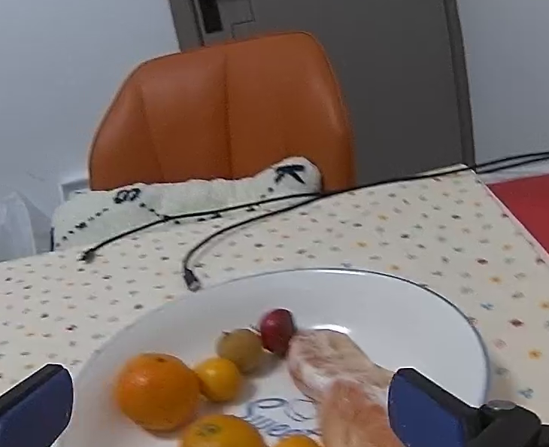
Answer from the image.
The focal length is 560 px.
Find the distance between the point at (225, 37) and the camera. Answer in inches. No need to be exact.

64 inches

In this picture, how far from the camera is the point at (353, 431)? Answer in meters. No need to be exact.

0.21 meters

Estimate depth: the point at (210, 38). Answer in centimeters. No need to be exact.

162 centimeters

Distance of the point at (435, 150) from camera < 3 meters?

yes

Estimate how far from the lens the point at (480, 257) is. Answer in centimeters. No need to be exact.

39 centimeters

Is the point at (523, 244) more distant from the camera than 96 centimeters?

no

